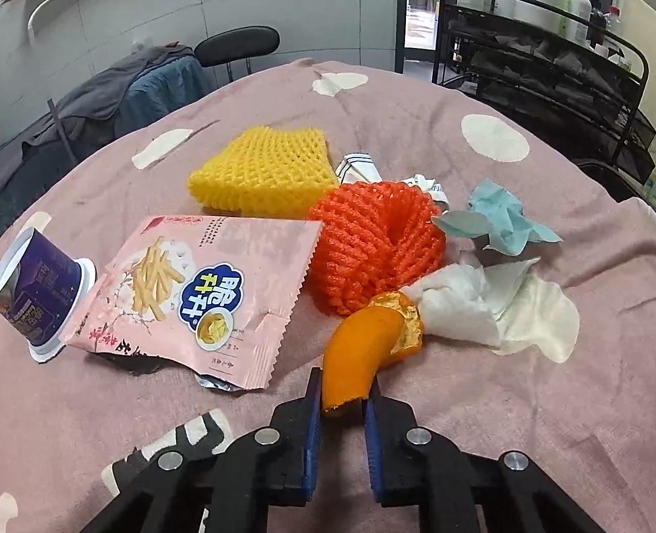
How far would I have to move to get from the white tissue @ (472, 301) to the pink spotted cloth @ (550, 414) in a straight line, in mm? 67mm.
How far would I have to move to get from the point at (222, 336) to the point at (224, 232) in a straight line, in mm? 64mm.
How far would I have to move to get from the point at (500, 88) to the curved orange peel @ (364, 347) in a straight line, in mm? 773mm.
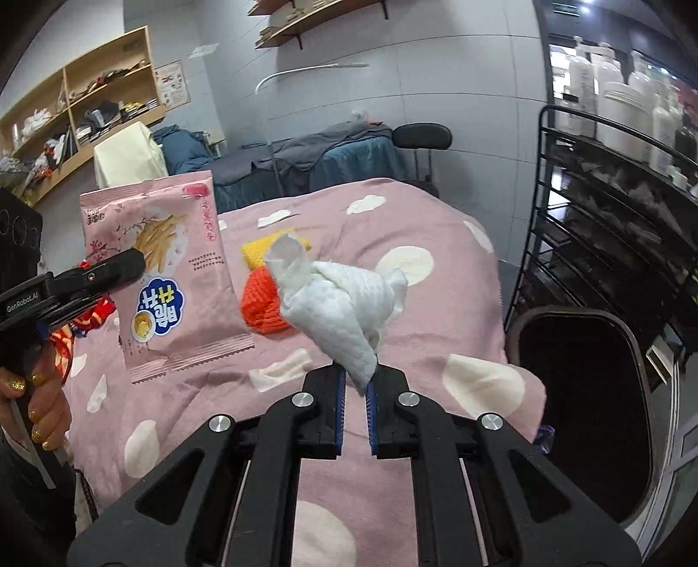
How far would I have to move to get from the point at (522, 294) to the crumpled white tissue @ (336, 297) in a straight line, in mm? 861mm.
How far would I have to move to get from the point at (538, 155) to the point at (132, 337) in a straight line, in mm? 779mm.
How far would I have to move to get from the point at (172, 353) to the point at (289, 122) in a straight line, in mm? 2098mm.
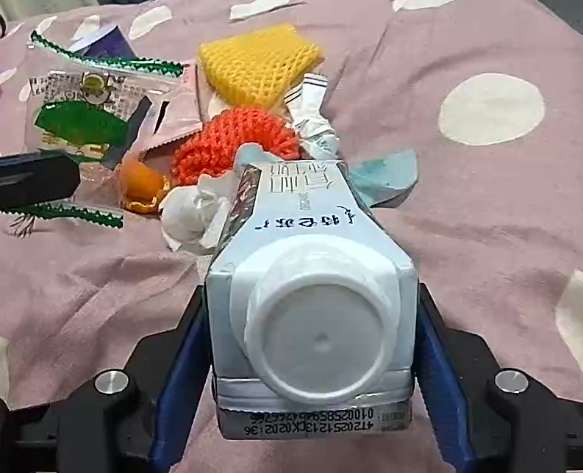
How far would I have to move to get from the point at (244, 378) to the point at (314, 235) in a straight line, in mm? 35mm.
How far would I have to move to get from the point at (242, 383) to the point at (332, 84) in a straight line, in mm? 280mm.
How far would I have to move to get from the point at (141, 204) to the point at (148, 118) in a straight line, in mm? 119mm.
